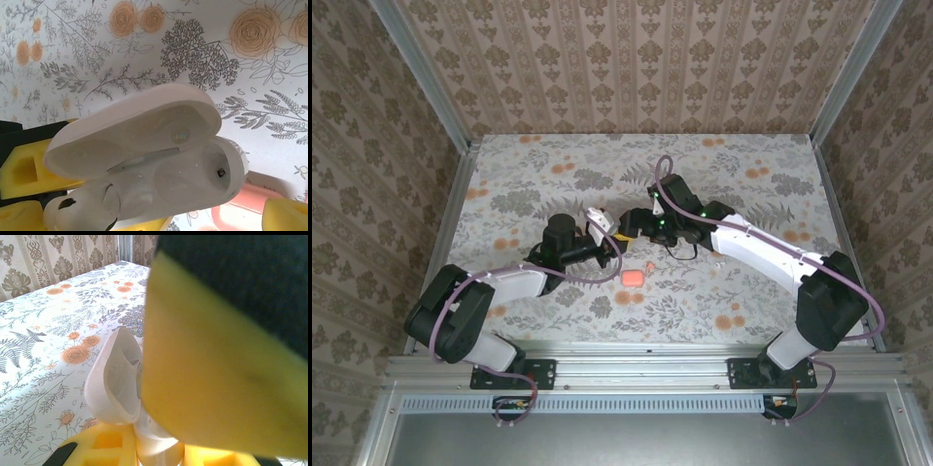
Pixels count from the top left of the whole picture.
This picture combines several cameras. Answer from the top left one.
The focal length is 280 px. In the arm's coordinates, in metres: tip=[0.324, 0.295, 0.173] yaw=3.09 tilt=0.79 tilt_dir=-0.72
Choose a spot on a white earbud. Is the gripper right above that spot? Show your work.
White earbud: pixel (80, 212)
Where the gripper would land: (153, 212)
Gap right in the image ≈ -0.012 m
Gap up in the image ≈ 0.003 m
Image right, in the arm's axes = (cos(yaw), sin(yaw)) = (cos(3.09), sin(3.09)) = (-0.999, 0.052)
Image up, in the arm's axes = (-sin(yaw), cos(yaw)) = (-0.052, -0.999)
Move = gap right × image right + gap up × image up = -0.012 × (-0.999, 0.052) + 0.003 × (-0.052, -0.999) = (0.012, -0.004) m
New position = tip + move = (0.324, 0.295) + (0.012, -0.004) = (0.336, 0.291) m
Length of the move = √(0.012² + (-0.004)²) = 0.013 m
Lined up (within 0.02 m)? 0.013 < 0.02, so yes
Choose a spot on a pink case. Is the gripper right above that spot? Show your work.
Pink case: pixel (244, 209)
Where the gripper would land: (153, 212)
Gap right in the image ≈ -0.021 m, ignoring height (the point only appears right of the landing spot because of the viewpoint)
Gap up in the image ≈ -0.044 m
Image right, in the arm's axes = (cos(yaw), sin(yaw)) = (cos(3.09), sin(3.09)) = (-0.999, 0.052)
Image up, in the arm's axes = (-sin(yaw), cos(yaw)) = (-0.052, -0.999)
Move = gap right × image right + gap up × image up = -0.021 × (-0.999, 0.052) + (-0.044) × (-0.052, -0.999) = (0.023, 0.043) m
New position = tip + move = (0.324, 0.295) + (0.023, 0.043) = (0.347, 0.338) m
Length of the move = √(0.023² + 0.043²) = 0.049 m
Lined up (within 0.02 m)? 0.049 ≥ 0.02, so no
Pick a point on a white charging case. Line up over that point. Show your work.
White charging case: pixel (155, 142)
Where the gripper would land: (153, 212)
Gap right in the image ≈ 0.006 m
Gap up in the image ≈ 0.024 m
Image right, in the arm's axes = (cos(yaw), sin(yaw)) = (cos(3.09), sin(3.09)) = (-0.999, 0.052)
Image up, in the arm's axes = (-sin(yaw), cos(yaw)) = (-0.052, -0.999)
Move = gap right × image right + gap up × image up = 0.006 × (-0.999, 0.052) + 0.024 × (-0.052, -0.999) = (-0.007, -0.024) m
New position = tip + move = (0.324, 0.295) + (-0.007, -0.024) = (0.317, 0.271) m
Length of the move = √((-0.007)² + (-0.024)²) = 0.025 m
Lined up before moving (within 0.02 m)? 0.025 ≥ 0.02, so no
